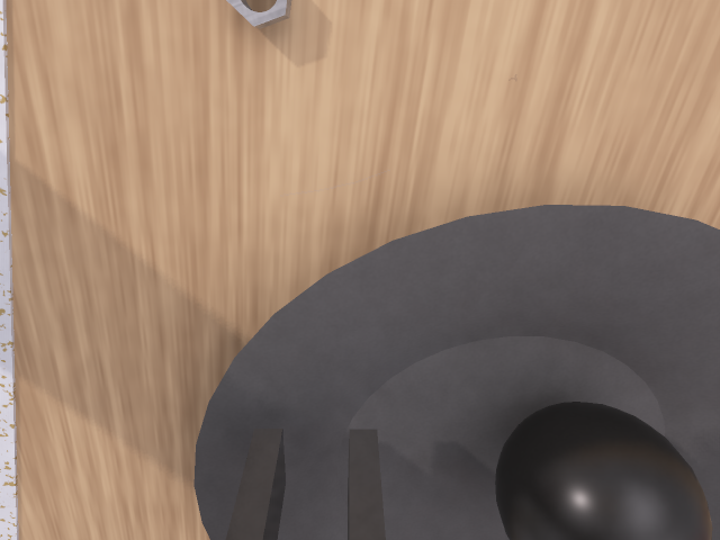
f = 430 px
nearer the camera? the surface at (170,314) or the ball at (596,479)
the ball at (596,479)

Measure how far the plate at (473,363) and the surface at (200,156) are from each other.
0.075 m

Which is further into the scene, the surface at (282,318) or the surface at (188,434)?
the surface at (188,434)

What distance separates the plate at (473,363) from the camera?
0.101 m

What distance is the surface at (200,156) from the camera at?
0.084 m

